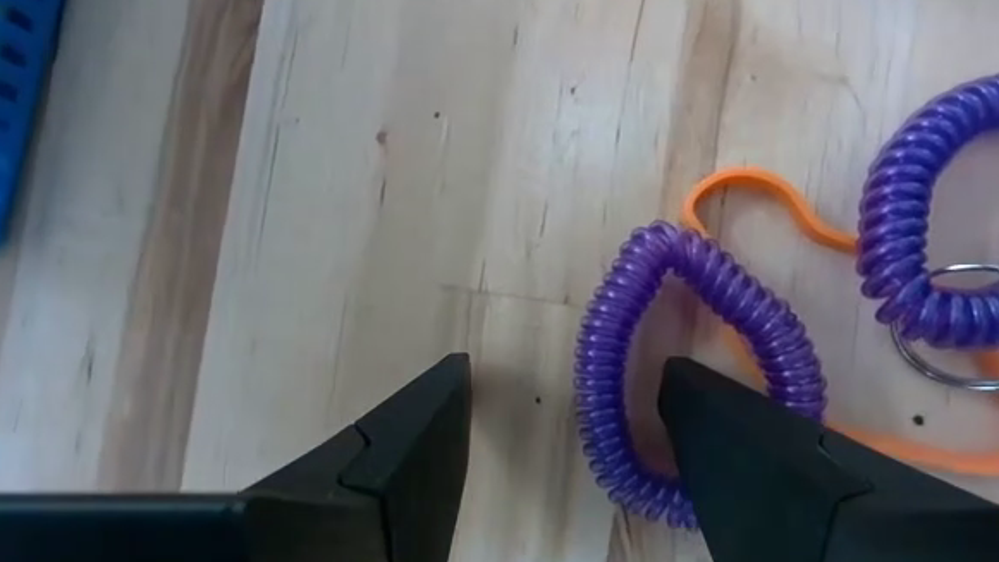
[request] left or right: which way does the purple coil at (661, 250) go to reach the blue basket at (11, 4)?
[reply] left
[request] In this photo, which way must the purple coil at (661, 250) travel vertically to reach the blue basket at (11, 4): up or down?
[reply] up
